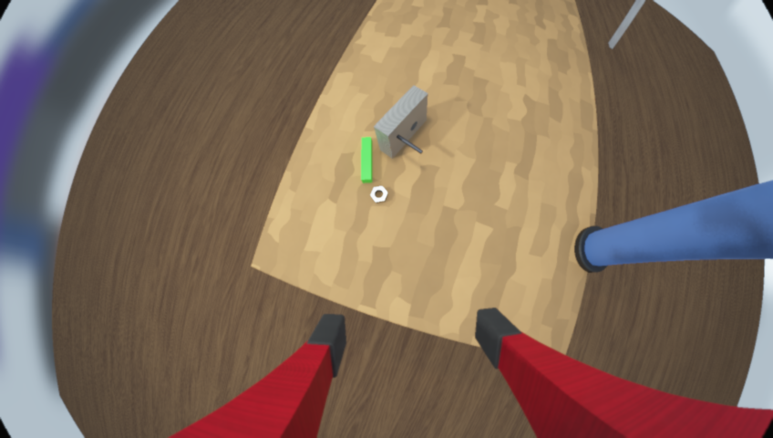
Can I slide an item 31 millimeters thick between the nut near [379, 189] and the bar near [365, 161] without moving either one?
No
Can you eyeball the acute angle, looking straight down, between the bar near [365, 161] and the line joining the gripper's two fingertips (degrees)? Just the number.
90
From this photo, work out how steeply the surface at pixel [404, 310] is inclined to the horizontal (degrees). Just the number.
0
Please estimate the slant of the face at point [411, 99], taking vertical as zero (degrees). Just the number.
90
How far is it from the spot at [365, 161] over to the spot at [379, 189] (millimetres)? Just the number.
59
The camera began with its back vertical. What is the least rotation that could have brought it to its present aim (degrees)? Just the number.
77
